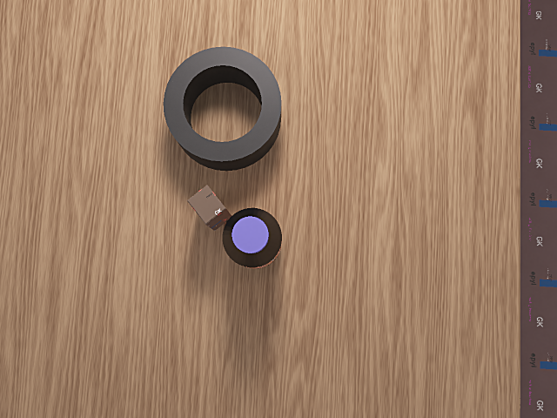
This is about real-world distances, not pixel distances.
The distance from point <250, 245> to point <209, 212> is 6.3 centimetres.
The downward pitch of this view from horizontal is 83°.
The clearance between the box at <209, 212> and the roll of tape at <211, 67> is 2.7 centimetres.
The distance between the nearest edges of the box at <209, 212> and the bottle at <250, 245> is 0.9 centimetres.
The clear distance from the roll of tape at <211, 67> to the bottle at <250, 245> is 5.1 centimetres.
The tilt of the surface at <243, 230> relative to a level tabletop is 0°.
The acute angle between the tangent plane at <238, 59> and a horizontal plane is 0°.
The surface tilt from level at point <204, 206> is 0°.
